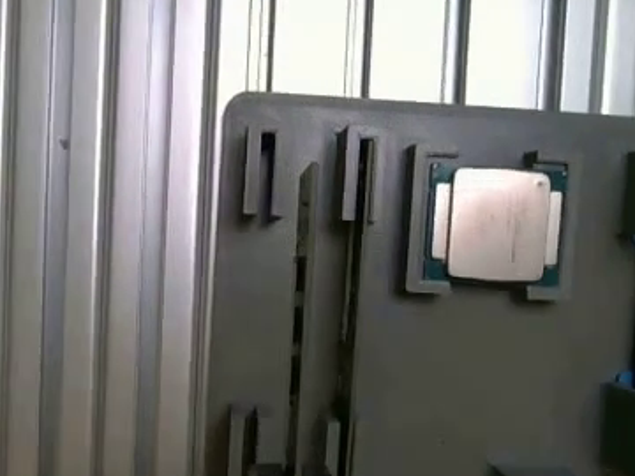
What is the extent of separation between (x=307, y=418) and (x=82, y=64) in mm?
169

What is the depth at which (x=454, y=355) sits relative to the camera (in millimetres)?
283

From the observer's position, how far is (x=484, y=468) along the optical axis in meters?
0.284

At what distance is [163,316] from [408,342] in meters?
0.099

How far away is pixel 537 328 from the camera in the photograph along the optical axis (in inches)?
11.32

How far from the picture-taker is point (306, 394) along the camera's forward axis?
0.275 m

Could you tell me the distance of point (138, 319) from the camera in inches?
10.89

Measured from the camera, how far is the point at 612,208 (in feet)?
0.959

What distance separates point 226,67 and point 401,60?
0.231 feet

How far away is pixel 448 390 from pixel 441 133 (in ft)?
0.335

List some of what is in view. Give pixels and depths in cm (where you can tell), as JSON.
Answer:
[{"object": "grey holder plate", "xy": [425, 381], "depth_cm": 28.1}, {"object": "loose processor chip", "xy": [498, 228], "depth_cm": 27.2}, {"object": "ram", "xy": [302, 314]}]

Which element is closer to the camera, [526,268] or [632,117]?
[526,268]

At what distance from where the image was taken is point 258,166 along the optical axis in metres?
0.267

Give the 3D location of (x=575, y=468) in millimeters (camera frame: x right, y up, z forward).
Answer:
(104, -94, 290)

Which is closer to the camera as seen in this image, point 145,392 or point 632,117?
point 145,392

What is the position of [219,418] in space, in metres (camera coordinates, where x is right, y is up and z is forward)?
(-0.039, -0.073, 0.274)

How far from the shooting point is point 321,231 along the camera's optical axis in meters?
0.277
